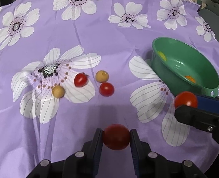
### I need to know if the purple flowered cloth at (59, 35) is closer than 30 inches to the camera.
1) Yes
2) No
1

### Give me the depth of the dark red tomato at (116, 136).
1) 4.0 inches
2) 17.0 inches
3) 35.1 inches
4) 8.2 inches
1

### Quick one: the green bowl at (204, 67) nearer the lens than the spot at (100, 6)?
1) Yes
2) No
1

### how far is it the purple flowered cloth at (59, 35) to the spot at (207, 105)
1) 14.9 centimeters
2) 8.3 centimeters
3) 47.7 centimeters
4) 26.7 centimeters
3

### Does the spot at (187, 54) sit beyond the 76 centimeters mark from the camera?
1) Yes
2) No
2

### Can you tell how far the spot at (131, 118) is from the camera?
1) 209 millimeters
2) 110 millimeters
1

